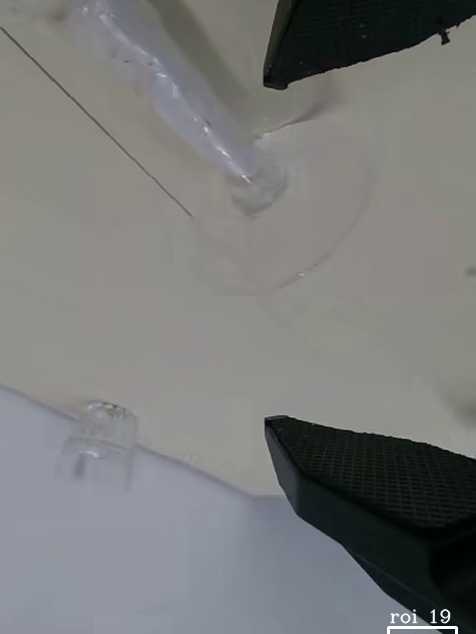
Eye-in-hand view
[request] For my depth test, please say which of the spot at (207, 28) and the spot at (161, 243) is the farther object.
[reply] spot at (161, 243)
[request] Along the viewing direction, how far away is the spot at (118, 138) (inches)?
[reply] 8.2
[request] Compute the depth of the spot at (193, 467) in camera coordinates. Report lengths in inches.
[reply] 30.1
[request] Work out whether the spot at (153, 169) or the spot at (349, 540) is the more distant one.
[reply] spot at (153, 169)
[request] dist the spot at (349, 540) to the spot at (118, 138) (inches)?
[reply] 7.5
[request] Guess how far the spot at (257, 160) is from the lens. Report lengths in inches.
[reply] 8.1
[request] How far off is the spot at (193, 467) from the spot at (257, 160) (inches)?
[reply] 25.2
